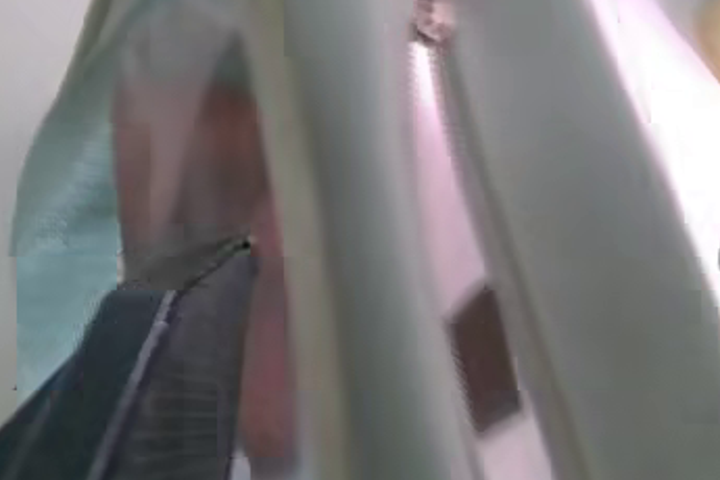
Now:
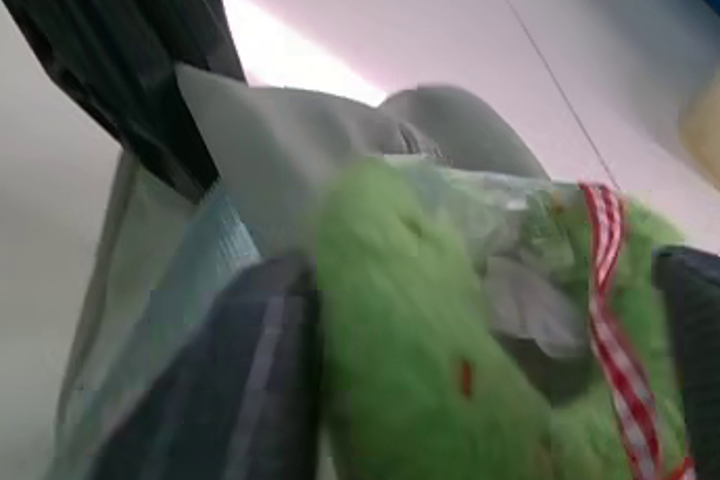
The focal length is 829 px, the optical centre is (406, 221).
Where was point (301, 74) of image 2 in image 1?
out of view
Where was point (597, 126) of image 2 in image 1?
out of view
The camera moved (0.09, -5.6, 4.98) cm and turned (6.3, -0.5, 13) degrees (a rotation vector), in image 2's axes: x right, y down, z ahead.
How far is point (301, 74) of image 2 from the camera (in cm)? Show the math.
Match in image 1: out of view, so can't triangulate
Depth by eye ~ 40.7 cm
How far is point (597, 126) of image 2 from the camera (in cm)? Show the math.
Match in image 1: out of view, so can't triangulate
Depth by eye ~ 47.1 cm
